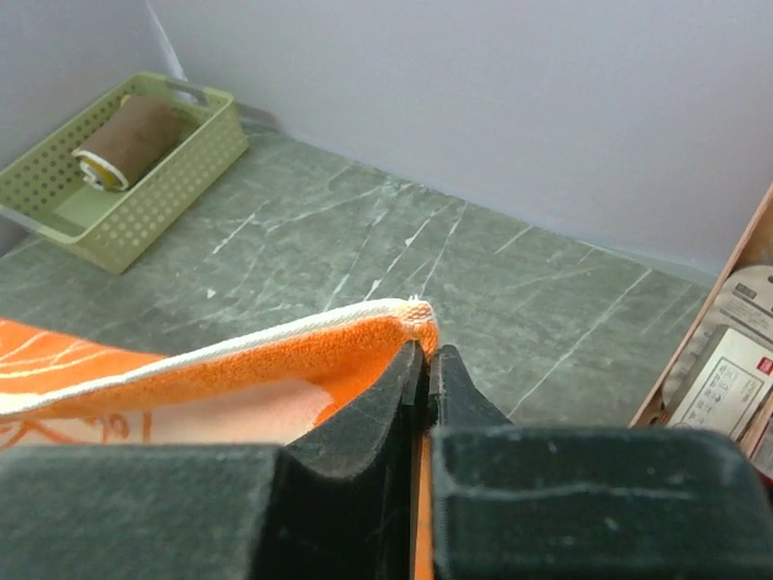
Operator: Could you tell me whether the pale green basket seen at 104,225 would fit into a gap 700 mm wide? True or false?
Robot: true
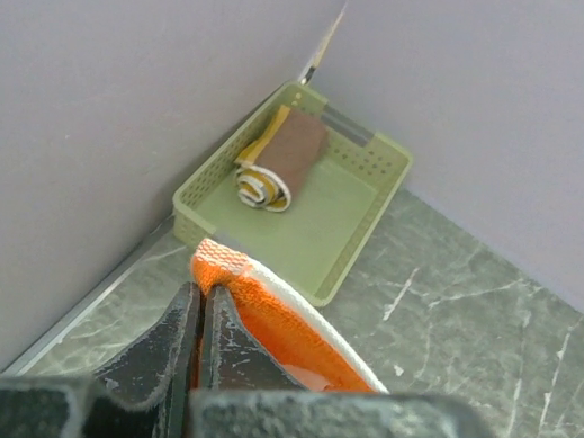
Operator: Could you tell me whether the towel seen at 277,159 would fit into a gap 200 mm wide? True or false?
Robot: true
